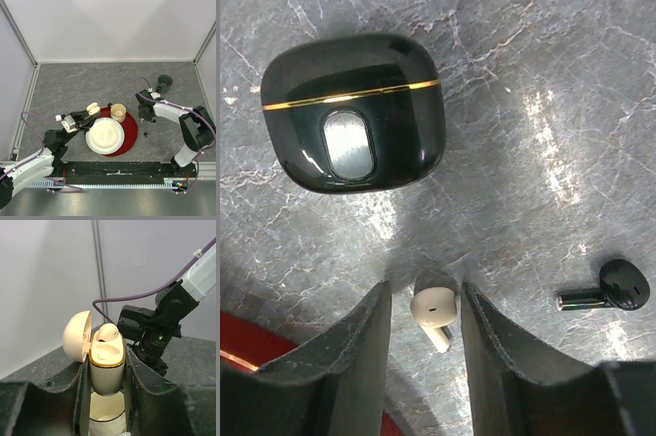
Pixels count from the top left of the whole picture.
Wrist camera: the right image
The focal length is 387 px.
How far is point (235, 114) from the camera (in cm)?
13.2
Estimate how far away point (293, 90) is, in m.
0.106
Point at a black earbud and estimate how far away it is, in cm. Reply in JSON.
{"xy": [612, 288], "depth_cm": 13.4}
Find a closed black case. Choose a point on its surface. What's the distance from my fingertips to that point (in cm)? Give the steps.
Where the fingertips would meet: pixel (426, 291), depth ≈ 14.9 cm
Closed black case: pixel (354, 110), depth ≈ 10.6 cm
Ahead = object depth - fingertip depth = 10.6 - 14.9 = -4.3 cm
Right of the fingertips ≈ -1.9 cm
Down from the fingertips ≈ -5.6 cm
Distance = sqrt(ahead^2 + right^2 + down^2) = sqrt((-4.3)^2 + (-1.9)^2 + (-5.6)^2) = 7.3 cm
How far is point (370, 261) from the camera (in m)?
0.150
